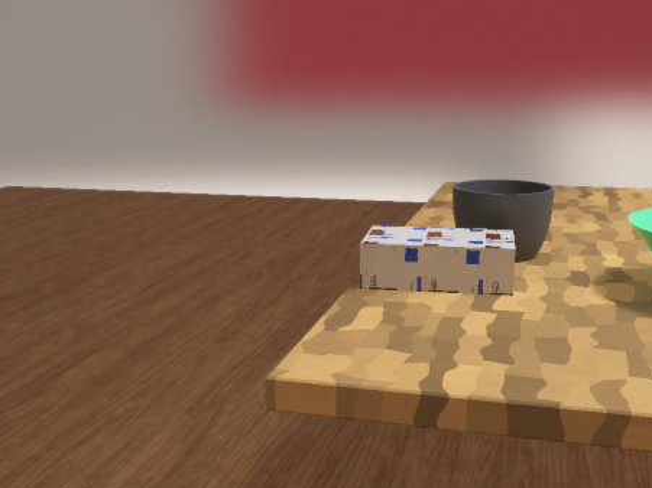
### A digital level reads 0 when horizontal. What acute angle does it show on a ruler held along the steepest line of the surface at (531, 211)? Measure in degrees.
86 deg

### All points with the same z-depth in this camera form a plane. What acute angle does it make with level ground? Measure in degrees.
78 deg

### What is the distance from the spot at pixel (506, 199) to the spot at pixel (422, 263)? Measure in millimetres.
168 mm

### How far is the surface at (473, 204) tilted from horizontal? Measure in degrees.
88 deg

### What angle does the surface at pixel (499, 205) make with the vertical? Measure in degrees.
2 deg

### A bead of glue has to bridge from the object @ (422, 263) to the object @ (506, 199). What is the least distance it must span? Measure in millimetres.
35 mm

